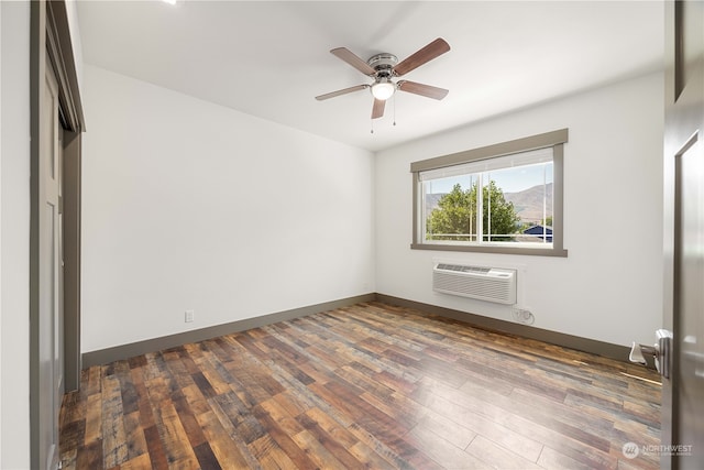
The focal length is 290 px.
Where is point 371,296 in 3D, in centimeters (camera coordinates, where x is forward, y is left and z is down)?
(500, -33, 107)

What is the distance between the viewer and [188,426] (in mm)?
1760

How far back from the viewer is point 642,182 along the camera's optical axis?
8.55ft

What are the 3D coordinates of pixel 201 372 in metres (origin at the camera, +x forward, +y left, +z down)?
(2.42, 1.26, 1.16)

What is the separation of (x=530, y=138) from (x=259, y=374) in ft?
12.1

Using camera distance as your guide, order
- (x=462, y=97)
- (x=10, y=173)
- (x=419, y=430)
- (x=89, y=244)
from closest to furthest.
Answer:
1. (x=10, y=173)
2. (x=419, y=430)
3. (x=89, y=244)
4. (x=462, y=97)

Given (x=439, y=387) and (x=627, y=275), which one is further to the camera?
(x=627, y=275)

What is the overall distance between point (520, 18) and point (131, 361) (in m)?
4.11

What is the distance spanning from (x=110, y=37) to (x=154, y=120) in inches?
30.5

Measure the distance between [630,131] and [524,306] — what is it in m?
1.98

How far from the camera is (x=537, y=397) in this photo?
82.4 inches

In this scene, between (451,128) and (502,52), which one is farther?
(451,128)

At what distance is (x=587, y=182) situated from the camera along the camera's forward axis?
9.53 ft

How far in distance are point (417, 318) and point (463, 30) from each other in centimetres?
326

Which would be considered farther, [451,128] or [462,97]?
[451,128]

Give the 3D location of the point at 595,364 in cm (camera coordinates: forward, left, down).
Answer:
(262, -221, 118)

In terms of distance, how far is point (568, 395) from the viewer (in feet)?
6.98

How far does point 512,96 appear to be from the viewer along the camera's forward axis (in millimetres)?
2992

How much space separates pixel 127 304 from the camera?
2660 mm

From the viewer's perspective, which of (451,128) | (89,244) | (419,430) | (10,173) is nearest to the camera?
(10,173)

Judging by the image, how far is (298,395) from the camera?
211 cm

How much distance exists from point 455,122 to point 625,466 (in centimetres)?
344

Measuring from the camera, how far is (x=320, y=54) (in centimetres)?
230
